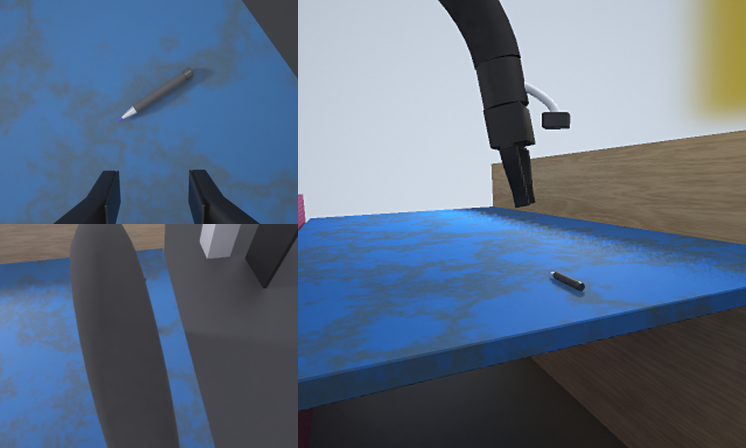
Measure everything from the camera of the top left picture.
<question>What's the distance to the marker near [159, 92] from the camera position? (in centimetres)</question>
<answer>23.2 centimetres.</answer>
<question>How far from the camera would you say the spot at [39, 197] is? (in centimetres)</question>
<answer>25.5 centimetres.</answer>
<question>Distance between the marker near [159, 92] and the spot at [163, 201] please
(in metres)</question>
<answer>0.142 metres.</answer>
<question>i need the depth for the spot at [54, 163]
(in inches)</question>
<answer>9.9 inches.</answer>
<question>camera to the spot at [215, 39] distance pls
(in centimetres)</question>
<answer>24.0 centimetres.</answer>
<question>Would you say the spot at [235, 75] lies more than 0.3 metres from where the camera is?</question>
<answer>No.</answer>
